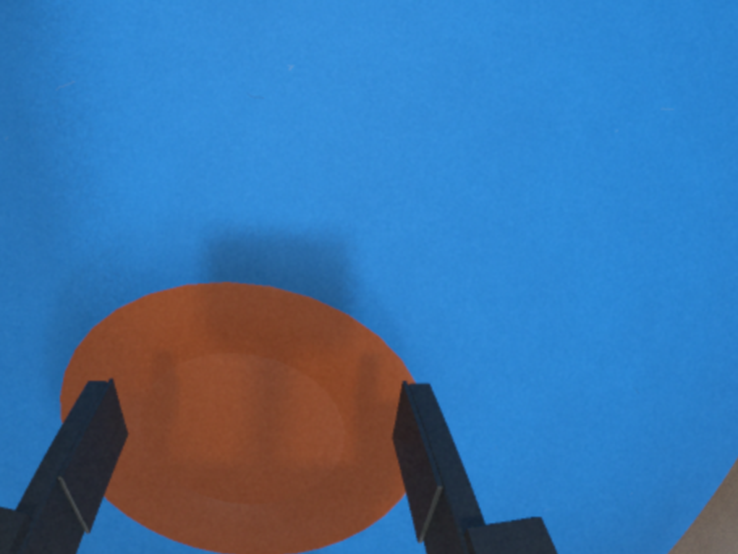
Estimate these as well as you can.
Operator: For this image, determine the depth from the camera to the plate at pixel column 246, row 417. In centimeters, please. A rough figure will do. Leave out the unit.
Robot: 24
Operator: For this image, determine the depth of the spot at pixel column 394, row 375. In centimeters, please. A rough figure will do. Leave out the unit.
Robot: 22
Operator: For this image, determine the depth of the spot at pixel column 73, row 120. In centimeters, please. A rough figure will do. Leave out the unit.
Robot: 16
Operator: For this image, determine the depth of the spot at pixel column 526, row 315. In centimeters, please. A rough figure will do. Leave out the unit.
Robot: 24
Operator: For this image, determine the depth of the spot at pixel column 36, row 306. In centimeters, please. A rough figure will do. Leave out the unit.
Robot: 19
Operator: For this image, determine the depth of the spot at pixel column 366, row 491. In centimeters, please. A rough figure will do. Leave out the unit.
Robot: 26
